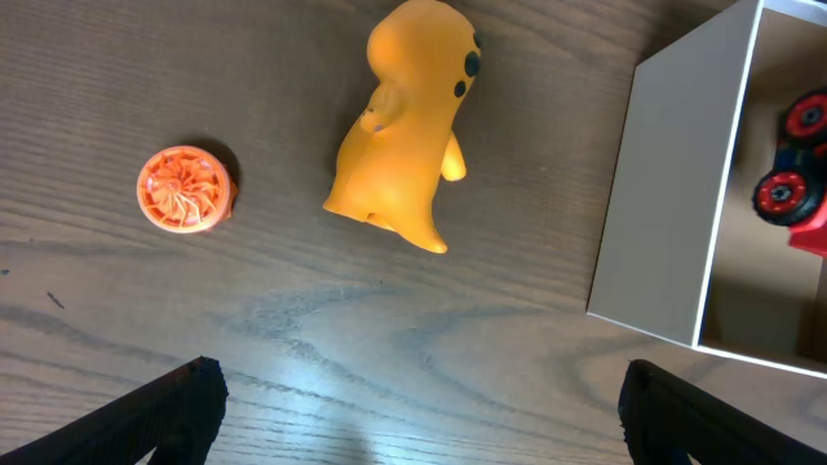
Input: When the small orange disc is moved to the yellow toy, does it go right or left in the photo?
A) right
B) left
Output: A) right
Input: Looking at the picture, would you say the small orange disc is left or right of the red toy car?
A) right
B) left
Output: B) left
